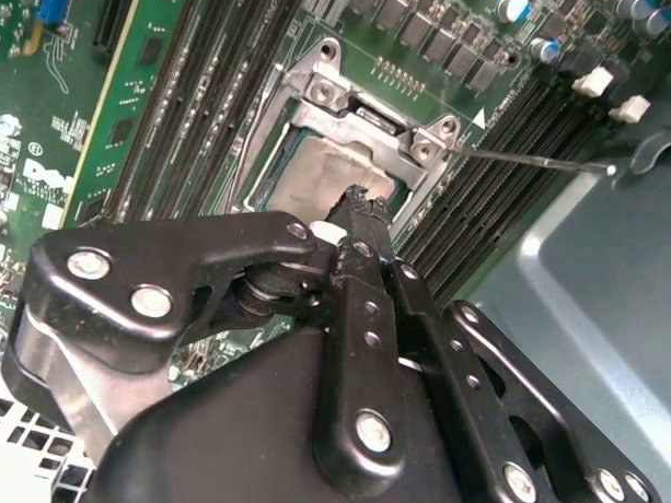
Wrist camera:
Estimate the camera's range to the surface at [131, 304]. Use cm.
6.6cm.

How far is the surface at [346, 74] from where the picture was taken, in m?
0.160m.

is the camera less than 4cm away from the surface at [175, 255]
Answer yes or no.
No.

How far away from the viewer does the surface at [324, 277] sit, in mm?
111mm.

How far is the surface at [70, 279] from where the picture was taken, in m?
0.064m.

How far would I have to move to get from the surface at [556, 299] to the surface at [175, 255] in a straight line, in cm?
15.4cm.

